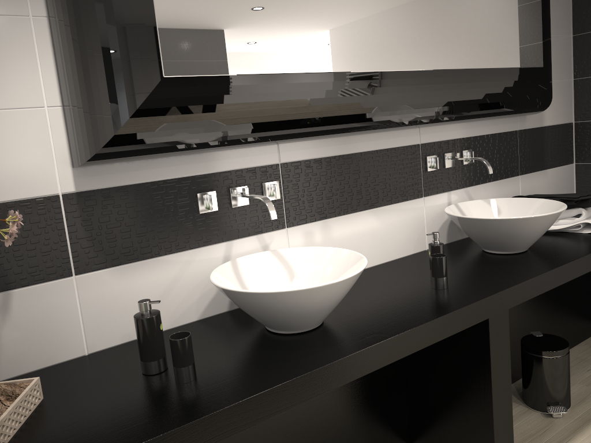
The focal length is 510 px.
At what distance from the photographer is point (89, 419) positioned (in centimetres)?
133

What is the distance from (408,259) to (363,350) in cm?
104

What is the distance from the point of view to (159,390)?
1.45m

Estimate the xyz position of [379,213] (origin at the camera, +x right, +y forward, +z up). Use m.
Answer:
(0.41, 2.48, -0.04)

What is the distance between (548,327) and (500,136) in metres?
1.19

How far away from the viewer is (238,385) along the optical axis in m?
1.43

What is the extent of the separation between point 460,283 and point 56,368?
5.04 feet

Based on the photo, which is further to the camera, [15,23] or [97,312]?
[97,312]

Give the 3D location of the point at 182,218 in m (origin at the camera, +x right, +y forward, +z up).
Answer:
(-0.42, 1.92, -0.05)

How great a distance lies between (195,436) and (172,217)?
33.1 inches

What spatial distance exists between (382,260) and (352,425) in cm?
77

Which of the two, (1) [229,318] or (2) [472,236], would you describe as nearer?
(1) [229,318]

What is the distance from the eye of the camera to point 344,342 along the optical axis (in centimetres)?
165

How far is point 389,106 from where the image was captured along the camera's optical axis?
2.16 metres

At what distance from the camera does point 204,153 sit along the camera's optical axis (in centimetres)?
195

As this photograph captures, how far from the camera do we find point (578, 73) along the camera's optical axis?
3357 millimetres

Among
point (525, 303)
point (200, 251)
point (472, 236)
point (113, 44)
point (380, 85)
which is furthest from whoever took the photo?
point (525, 303)

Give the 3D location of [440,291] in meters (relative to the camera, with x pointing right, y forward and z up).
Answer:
(0.58, 2.04, -0.34)

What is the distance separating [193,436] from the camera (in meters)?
1.27

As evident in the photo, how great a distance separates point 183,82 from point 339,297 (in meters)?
0.86

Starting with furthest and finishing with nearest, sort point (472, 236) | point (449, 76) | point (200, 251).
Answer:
point (472, 236) → point (449, 76) → point (200, 251)

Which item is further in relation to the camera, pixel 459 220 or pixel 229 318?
pixel 459 220

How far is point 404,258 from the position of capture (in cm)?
257
